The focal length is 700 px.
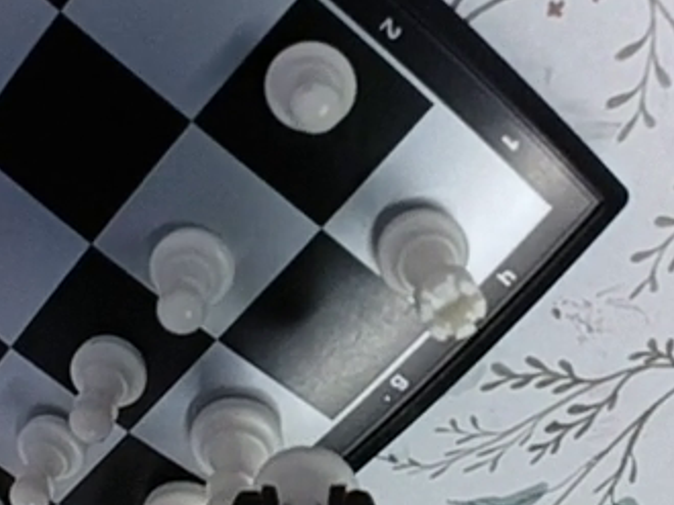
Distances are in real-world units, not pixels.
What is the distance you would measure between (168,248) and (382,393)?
0.055 m

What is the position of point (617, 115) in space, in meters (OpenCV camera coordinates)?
(0.063, -0.029, 0.146)

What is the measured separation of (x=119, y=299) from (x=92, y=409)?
23 millimetres

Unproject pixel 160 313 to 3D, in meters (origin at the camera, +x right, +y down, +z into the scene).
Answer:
(-0.033, 0.012, 0.129)

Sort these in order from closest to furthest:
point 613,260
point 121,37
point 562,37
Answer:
point 121,37, point 562,37, point 613,260

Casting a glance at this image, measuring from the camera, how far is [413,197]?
0.131 m

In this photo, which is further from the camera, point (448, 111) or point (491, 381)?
point (491, 381)

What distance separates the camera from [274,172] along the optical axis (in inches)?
4.99

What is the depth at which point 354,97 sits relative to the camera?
4.67 inches

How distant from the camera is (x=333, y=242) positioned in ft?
0.436

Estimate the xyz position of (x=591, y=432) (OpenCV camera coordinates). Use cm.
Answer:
(6.9, 5.0, 18.0)

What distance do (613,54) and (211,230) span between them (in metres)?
0.094

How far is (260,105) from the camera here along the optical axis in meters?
0.122

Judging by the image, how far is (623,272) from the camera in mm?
162

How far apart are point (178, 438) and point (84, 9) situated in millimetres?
91

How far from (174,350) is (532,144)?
0.268 feet

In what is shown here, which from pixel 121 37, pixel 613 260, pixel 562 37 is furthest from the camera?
pixel 613 260

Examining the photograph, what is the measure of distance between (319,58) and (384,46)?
0.043ft

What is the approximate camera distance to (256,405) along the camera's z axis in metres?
0.143

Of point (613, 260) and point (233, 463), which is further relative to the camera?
point (613, 260)

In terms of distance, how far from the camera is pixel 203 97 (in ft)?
0.395

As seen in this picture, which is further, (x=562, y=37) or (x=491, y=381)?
(x=491, y=381)

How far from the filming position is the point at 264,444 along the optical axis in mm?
140
